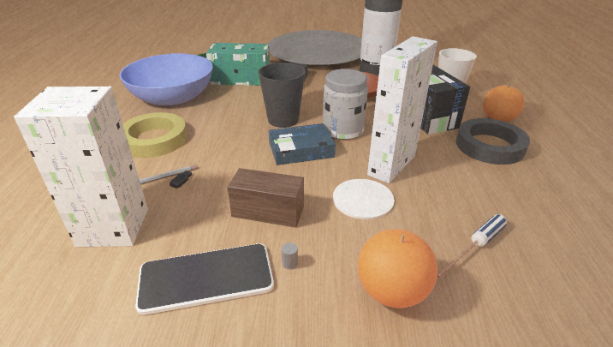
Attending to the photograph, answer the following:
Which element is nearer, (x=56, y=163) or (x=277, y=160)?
(x=56, y=163)

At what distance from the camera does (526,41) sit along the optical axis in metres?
1.144

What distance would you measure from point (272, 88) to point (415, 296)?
1.415ft

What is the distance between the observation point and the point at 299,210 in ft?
1.773

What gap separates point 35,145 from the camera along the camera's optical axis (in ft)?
1.375

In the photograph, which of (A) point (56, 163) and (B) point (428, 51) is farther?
(B) point (428, 51)

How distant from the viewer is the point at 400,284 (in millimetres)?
396

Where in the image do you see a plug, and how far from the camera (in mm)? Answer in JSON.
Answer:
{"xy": [180, 179], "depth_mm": 609}

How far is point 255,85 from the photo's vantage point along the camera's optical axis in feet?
2.963

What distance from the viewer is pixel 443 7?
1437mm

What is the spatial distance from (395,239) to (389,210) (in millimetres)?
150

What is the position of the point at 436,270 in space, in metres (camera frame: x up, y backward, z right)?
(-0.098, -0.414, 0.131)

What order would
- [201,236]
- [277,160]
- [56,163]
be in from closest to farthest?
[56,163]
[201,236]
[277,160]

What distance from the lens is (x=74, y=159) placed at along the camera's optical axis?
431 mm

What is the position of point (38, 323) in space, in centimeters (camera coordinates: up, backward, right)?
(-15.6, -42.0, -28.0)

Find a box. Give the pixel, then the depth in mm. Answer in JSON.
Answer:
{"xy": [301, 144], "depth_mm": 655}

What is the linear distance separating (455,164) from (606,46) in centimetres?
79.2

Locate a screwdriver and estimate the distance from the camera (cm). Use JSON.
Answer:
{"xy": [482, 236], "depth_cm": 50.4}

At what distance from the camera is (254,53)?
862 mm

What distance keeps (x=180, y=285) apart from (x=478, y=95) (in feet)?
2.332
